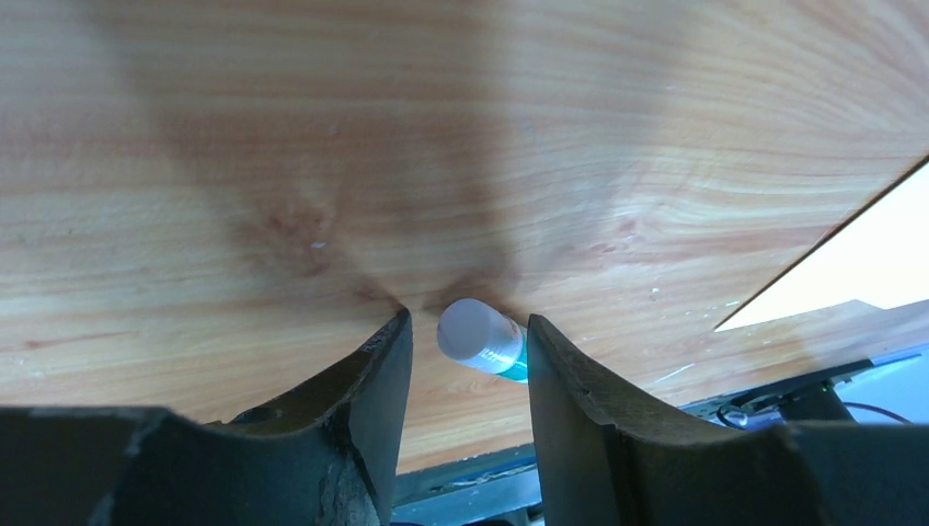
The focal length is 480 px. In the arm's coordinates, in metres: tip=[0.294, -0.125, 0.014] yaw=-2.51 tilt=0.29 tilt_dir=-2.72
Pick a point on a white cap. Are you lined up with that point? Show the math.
White cap: at (482, 336)
Going straight down, the gripper lands at: (468, 322)
Error right in the image ≈ 0.002 m
Error up in the image ≈ 0.001 m
Image right, in the arm's axes = (cos(yaw), sin(yaw)) = (cos(-2.51), sin(-2.51)) = (-0.807, -0.590)
Image up, in the arm's axes = (-sin(yaw), cos(yaw)) = (0.590, -0.807)
Move = error right · image right + error up · image up = 0.002 · (-0.807, -0.590) + 0.001 · (0.590, -0.807) = (-0.001, -0.002) m
New position = tip + move = (0.294, -0.125) + (-0.001, -0.002) = (0.293, -0.127) m
Length of the move = √((-0.001)² + (-0.002)²) = 0.002 m
Lined up (within 0.02 m)? 0.002 < 0.02, so yes
